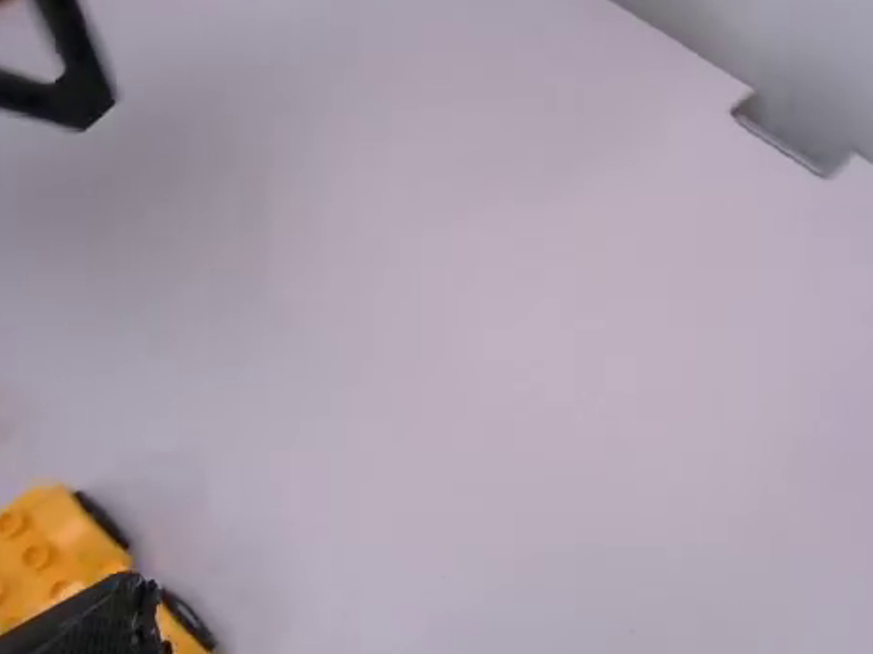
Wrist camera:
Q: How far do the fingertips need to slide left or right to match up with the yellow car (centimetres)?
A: left 15.3
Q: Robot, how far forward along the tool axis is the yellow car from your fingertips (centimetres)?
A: 11.8
